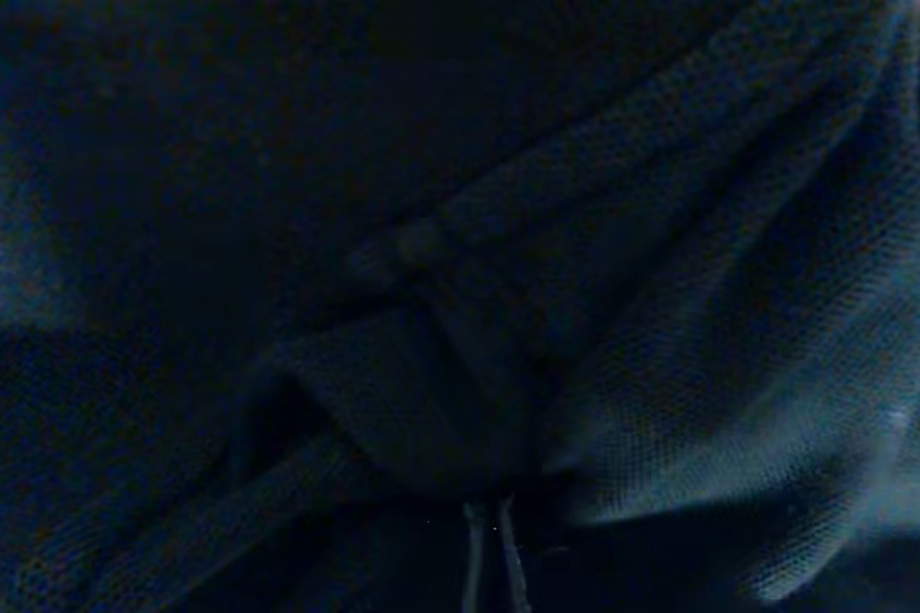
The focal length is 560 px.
[INFO] lateral correction for the fabric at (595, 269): Right.
